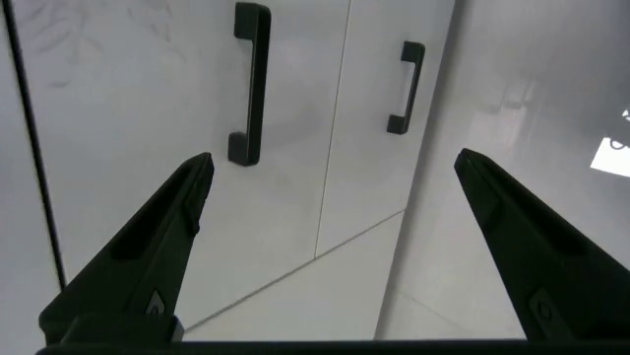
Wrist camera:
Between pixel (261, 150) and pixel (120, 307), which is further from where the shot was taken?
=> Pixel (261, 150)
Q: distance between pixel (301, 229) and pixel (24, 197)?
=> 201 millimeters
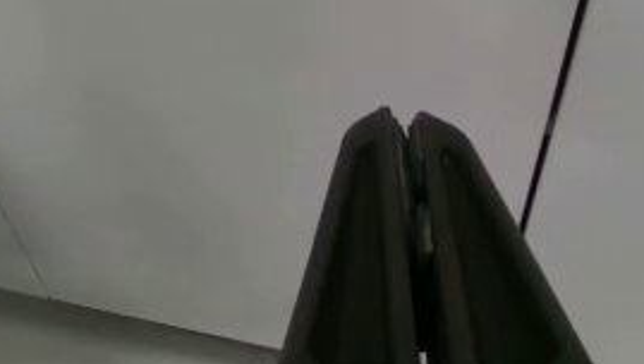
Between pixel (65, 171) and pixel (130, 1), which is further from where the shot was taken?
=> Pixel (65, 171)
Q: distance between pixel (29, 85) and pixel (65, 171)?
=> 80 millimeters
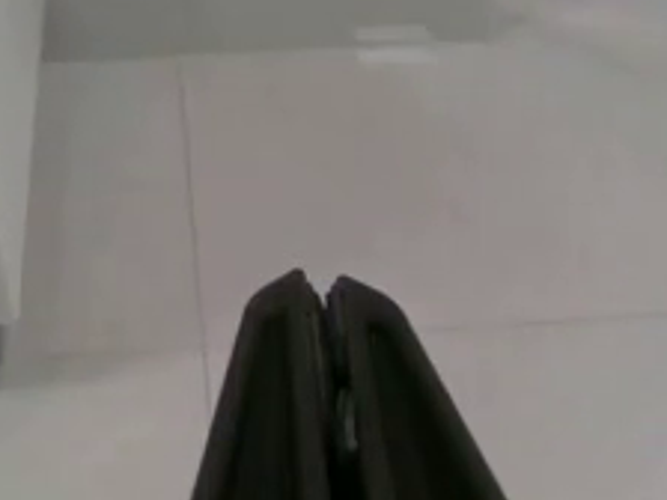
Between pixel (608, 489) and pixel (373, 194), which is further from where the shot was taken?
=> Pixel (373, 194)
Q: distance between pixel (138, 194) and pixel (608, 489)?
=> 560 millimeters
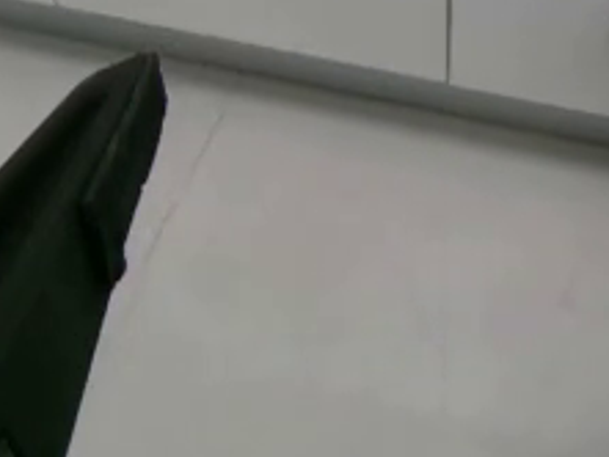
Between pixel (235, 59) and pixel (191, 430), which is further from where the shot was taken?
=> Pixel (235, 59)
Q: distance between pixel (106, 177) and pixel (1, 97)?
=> 924 millimeters
